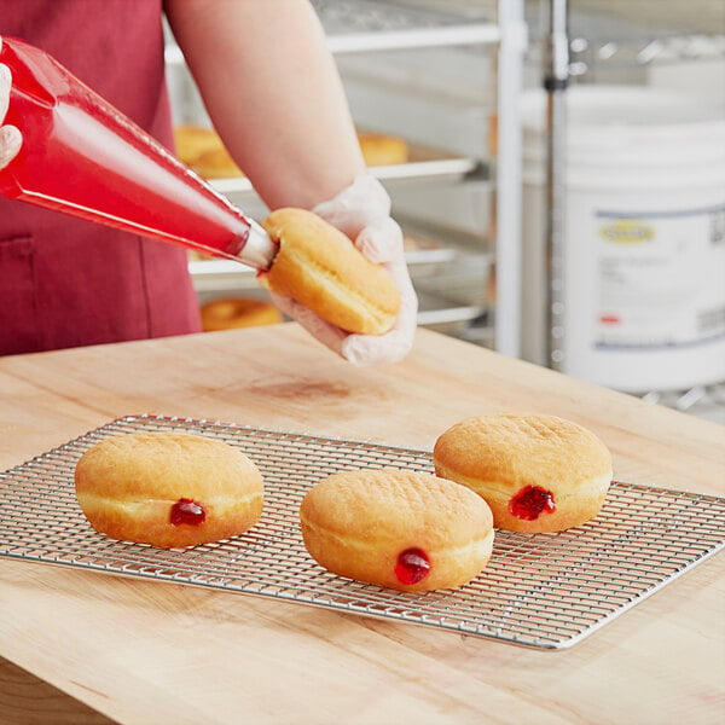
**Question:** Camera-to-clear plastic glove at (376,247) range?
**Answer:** Approx. 1290 mm.

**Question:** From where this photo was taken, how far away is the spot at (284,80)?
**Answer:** Approx. 1401 mm.

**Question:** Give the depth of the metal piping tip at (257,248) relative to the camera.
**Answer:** Approx. 1223 mm.

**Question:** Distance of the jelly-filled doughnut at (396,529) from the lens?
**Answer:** Approx. 957 mm.

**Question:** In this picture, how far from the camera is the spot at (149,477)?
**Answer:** Approx. 1013 mm.

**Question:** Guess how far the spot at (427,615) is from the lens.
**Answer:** Approx. 935 mm.

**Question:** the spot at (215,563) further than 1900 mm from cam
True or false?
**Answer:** False.

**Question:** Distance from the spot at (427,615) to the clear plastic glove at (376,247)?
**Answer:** Approx. 399 mm.

